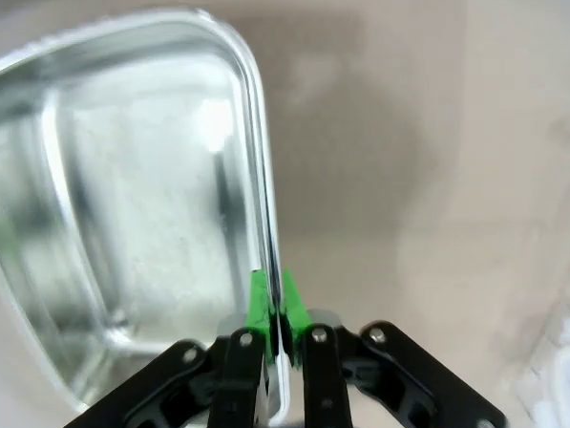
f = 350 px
How far away does the spot at pixel (417,269) sit from the point where this was shot, in centimetres?
~18.9 cm

Tell me how far it is between the spot at pixel (393,246) and the spot at pixel (517,294). Measure in centimetres.
~11.1 cm

Measure how far the spot at pixel (146,78) and the spot at pixel (500,152) are from each other. Measure in centimetres.
~18.5 cm

What's the z-distance of the spot at pixel (517,294) from the camera, in centimetres?
~20.0 cm

